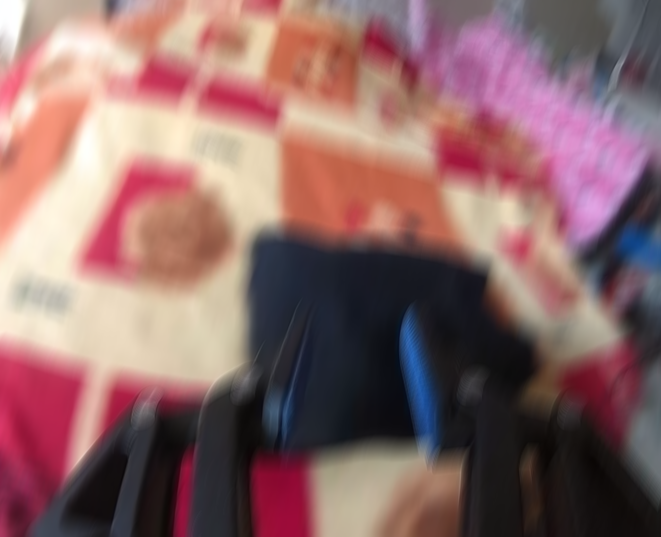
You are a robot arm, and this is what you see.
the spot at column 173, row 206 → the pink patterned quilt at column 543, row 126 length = 117.2 cm
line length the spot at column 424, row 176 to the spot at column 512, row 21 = 145.6 cm
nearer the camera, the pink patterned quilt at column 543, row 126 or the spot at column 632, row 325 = the pink patterned quilt at column 543, row 126
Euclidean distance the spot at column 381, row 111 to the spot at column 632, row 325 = 150.6 cm
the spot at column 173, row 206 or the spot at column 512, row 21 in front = the spot at column 173, row 206
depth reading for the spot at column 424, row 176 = 46.6 cm
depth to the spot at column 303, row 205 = 35.1 cm
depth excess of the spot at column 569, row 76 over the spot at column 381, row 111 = 23.2 cm
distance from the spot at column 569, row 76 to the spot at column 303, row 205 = 150.4 cm
